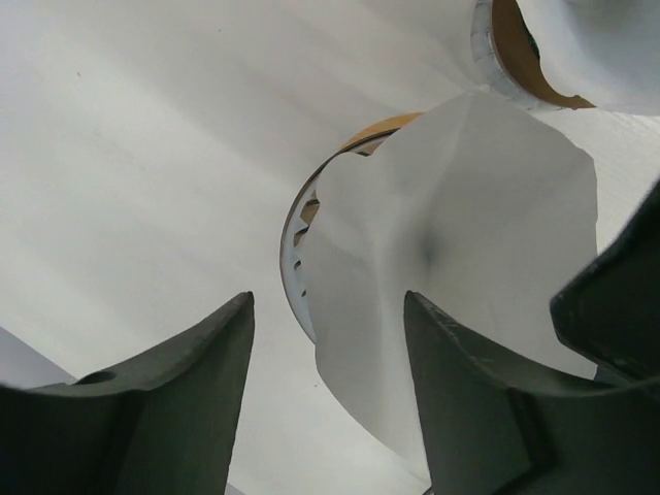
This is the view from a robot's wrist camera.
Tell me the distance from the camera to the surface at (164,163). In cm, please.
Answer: 38.3 cm.
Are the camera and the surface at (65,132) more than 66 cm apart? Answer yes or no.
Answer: No.
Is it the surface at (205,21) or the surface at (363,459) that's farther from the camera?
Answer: The surface at (363,459).
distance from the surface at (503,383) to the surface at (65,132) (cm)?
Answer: 46.4 cm.
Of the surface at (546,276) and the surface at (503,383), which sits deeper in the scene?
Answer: The surface at (546,276).
